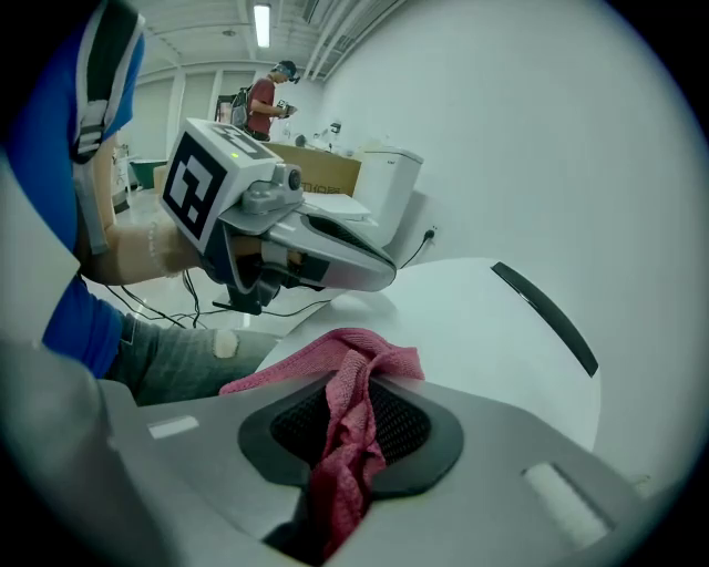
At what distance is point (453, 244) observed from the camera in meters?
0.62

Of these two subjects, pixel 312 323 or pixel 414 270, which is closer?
pixel 312 323

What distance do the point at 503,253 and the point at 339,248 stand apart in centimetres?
61.8

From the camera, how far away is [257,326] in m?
0.62

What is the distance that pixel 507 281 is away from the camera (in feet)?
0.87

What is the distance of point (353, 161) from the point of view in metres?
0.84

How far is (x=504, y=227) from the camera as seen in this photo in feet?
1.42

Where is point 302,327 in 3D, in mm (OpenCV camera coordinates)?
(-45, 37, 144)

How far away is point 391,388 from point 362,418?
0.02 meters

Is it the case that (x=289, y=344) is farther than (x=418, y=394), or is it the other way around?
(x=289, y=344)

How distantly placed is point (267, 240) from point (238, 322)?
69.2 cm

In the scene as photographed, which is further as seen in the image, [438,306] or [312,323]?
[438,306]

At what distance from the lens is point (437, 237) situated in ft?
2.25

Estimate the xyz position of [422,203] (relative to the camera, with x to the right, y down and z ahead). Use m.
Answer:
(0.341, -0.407, 0.737)

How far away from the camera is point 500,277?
28.0 centimetres

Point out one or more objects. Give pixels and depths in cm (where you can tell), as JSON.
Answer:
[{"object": "cloth", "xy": [357, 383]}, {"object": "table", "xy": [499, 331], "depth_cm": 17.5}]

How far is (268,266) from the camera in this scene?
11.9 centimetres

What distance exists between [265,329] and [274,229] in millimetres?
637
